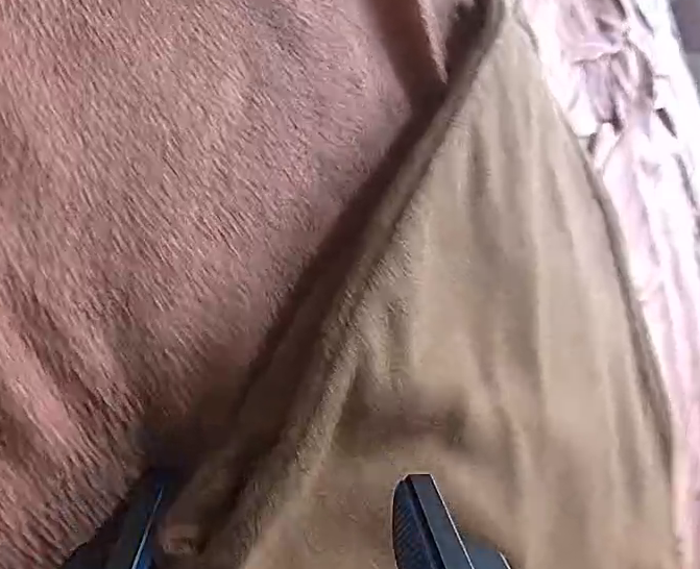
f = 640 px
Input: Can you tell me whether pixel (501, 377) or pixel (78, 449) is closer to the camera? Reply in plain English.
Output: Pixel (78, 449), I think.
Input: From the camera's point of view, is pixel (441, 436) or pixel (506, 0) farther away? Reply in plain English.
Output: Pixel (506, 0), it's more distant.
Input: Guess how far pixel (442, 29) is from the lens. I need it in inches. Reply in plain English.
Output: Estimated at 9.4 inches.
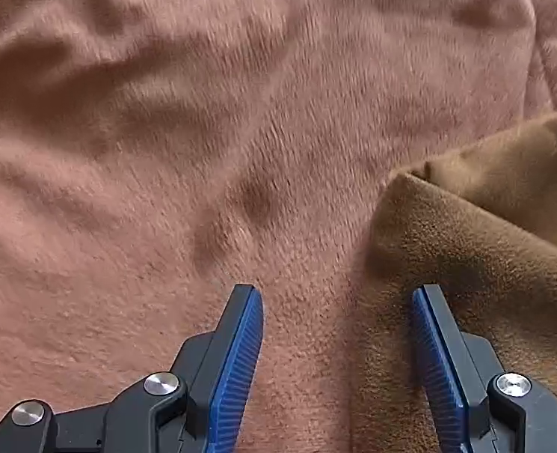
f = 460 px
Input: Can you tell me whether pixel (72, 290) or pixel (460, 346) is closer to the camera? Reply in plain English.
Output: Pixel (460, 346), I think.
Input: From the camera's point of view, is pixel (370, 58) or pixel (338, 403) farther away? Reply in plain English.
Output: Pixel (370, 58), it's more distant.
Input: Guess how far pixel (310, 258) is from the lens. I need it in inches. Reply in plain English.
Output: Estimated at 5.5 inches.
